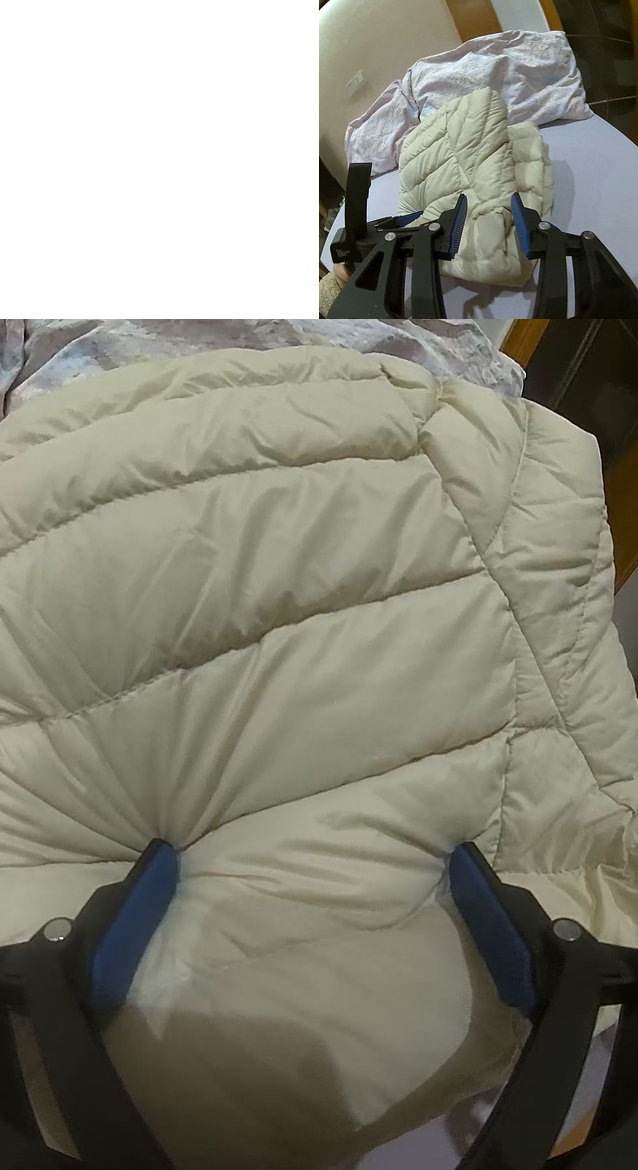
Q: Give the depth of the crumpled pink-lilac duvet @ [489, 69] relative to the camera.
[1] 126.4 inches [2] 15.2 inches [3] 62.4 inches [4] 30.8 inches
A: 2
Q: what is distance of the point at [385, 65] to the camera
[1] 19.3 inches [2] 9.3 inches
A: 1
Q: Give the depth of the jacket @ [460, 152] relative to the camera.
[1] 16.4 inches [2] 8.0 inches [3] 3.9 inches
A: 2
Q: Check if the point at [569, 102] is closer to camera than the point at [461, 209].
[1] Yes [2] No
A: 2
